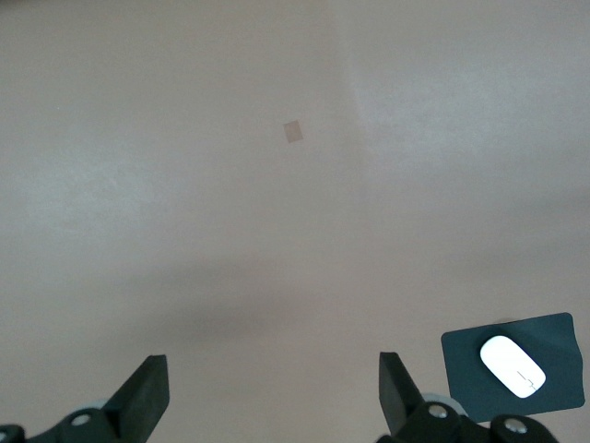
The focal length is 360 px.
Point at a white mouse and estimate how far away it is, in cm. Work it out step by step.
Position in the image: (513, 366)
Edges: (486, 341), (536, 390)
Size in the image = sqrt((536 - 486)^2 + (390 - 341)^2) = 70 px
True size ≈ 11.0 cm
Depth = focal length * true size / size in the image = 360 * 11.0 / 70 = 56.6 cm
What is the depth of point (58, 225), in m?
0.575
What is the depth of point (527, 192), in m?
0.535
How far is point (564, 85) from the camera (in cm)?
51.6
